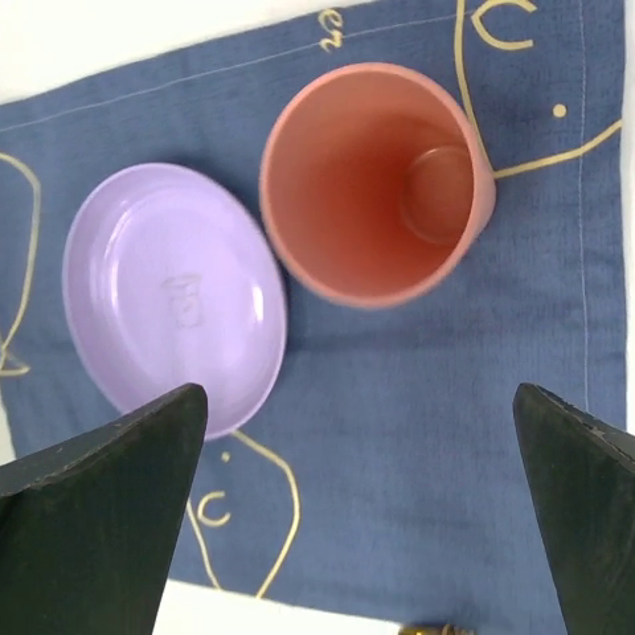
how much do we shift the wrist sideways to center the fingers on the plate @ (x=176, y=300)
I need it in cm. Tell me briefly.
To line the gripper up with the plate @ (x=176, y=300), it needs to move 14.4 cm left.

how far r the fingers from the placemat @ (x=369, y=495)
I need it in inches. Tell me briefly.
The straight-line distance between the gripper tips and the placemat @ (x=369, y=495) is 9.5 in.

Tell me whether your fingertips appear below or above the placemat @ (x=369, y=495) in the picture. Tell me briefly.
The fingertips appear above the placemat @ (x=369, y=495) in the picture.

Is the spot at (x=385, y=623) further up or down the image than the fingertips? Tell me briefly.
The spot at (x=385, y=623) is further down in the image.

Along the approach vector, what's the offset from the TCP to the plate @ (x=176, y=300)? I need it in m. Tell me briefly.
The along-axis distance from the fingertips to the plate @ (x=176, y=300) works out to 0.186 m.

